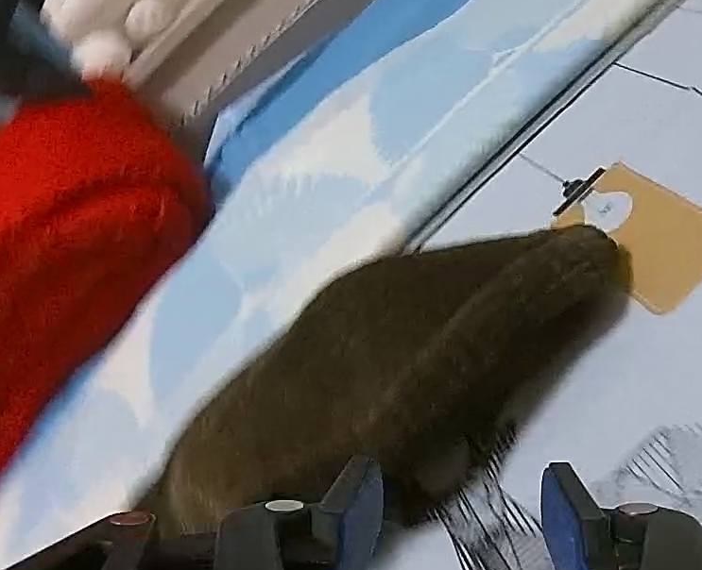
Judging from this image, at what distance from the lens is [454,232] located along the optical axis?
17.97 inches

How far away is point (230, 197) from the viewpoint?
2.450 feet

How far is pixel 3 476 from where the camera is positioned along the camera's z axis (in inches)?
30.90

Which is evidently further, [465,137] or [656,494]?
[465,137]

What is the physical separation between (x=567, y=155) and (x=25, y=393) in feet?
2.14

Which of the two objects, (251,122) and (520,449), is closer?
(520,449)

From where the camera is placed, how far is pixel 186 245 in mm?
749

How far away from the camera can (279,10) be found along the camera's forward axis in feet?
3.68

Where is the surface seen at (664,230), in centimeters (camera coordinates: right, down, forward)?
(15.9, -2.9, 33.4)

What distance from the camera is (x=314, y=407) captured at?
1.127 feet

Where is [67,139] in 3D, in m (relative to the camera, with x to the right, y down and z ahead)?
(-0.326, -0.165, 0.747)

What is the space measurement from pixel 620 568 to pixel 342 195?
534 mm

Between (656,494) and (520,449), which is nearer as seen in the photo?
(656,494)

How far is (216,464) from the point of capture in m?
0.37

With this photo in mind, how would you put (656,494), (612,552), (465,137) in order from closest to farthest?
(612,552) → (656,494) → (465,137)

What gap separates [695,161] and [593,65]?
153 millimetres

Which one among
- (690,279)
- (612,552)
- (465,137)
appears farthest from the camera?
(465,137)

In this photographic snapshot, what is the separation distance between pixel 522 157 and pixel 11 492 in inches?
26.66

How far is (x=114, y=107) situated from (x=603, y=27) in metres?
0.62

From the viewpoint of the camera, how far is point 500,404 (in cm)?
33.4

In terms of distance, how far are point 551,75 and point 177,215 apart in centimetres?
41.9

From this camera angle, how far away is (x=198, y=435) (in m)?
0.39

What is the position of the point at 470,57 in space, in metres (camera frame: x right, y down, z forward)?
(0.101, -0.203, 0.596)
